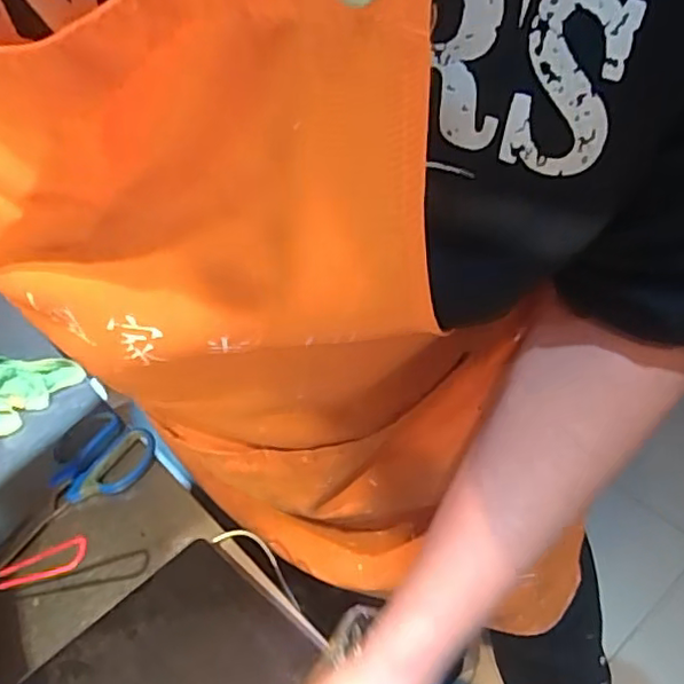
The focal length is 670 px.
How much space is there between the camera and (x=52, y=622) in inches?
21.77

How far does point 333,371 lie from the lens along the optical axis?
381 millimetres

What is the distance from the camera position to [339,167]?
241mm

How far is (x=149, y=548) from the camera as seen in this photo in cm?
58.3

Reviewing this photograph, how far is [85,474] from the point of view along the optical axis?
0.653 metres

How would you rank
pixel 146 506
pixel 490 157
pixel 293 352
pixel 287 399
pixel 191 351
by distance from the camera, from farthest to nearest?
pixel 146 506
pixel 287 399
pixel 293 352
pixel 191 351
pixel 490 157

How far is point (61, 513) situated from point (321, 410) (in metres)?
0.341

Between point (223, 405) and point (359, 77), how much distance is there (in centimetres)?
22.6

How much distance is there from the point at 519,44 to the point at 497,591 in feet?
0.811

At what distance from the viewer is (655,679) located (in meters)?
1.159

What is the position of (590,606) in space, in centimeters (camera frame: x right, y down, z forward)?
(33.2, 35.3, 81.2)

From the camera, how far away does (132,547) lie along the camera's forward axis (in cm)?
58.8

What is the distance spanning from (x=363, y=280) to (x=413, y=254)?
0.023m

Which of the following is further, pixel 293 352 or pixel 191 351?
pixel 293 352

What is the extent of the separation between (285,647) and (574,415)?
289 millimetres

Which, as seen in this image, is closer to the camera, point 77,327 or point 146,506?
point 77,327

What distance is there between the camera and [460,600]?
12.76 inches

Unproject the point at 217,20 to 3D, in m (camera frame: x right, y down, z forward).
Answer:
(-0.034, -0.091, 0.219)

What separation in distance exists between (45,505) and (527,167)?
561mm

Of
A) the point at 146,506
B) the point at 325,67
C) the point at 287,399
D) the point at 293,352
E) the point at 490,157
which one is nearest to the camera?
the point at 325,67

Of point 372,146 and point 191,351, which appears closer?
point 372,146

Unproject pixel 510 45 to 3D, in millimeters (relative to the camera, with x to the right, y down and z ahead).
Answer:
(54, -90, 220)

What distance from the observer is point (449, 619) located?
0.320m
